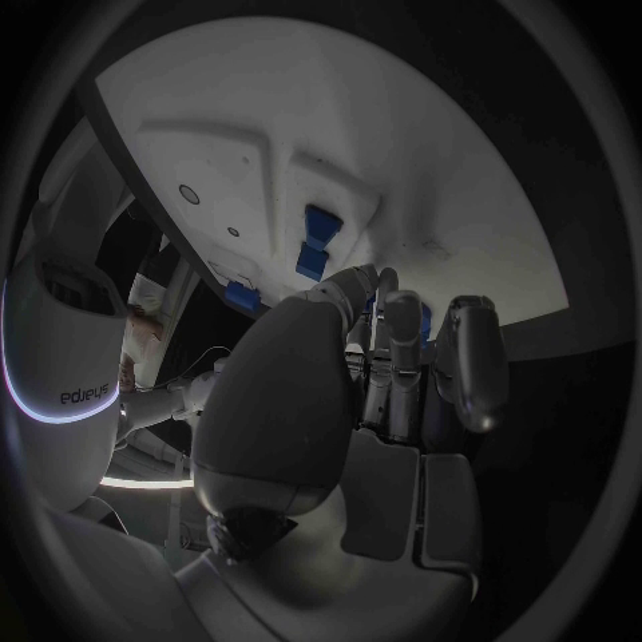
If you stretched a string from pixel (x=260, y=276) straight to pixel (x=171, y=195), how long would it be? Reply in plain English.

Between pixel (x=260, y=276) and pixel (x=171, y=195), the distance is 15.3cm.

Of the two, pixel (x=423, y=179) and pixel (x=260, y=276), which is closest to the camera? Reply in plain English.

Looking at pixel (x=423, y=179) and pixel (x=260, y=276), what sits nearer the lens is pixel (x=423, y=179).

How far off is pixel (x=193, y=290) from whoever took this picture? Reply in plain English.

The estimated depth of pixel (x=193, y=290) from the camera is 155.6cm.

